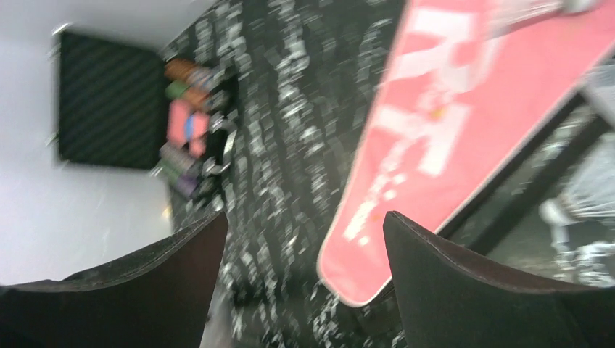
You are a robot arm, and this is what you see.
Of the surface at (x=455, y=125) and the surface at (x=275, y=170), nearest the camera position is the surface at (x=455, y=125).
Measured in 3D, the distance from the surface at (x=21, y=37) to the surface at (x=275, y=170) is 65.2 centimeters.
A straight line from the surface at (x=101, y=270) to the surface at (x=415, y=325) would be 9.8 centimeters long.
As for the surface at (x=281, y=215) and the surface at (x=415, y=325), the farther away is the surface at (x=281, y=215).
Behind the surface at (x=456, y=138), at a greater camera distance, sits the surface at (x=21, y=37), by 33.7 centimeters.
The photo places the surface at (x=101, y=270) at a depth of 7.8 centimeters.
